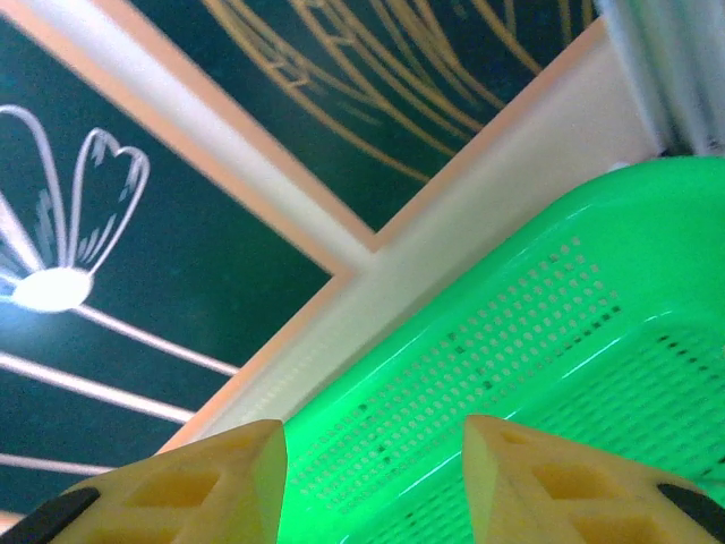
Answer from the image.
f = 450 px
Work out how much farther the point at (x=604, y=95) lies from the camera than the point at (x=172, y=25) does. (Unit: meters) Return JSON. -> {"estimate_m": 0.103}
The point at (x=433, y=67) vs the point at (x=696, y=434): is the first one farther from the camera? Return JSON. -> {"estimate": true}
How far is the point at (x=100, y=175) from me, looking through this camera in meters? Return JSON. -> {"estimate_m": 0.247}
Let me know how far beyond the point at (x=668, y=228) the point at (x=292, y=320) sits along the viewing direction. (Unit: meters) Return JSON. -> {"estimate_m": 0.113}
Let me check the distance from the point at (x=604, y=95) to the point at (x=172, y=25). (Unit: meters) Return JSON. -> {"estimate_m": 0.292}
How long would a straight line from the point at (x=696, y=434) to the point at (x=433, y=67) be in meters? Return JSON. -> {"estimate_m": 0.250}
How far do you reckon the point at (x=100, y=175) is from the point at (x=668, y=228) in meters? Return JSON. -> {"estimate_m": 0.303}
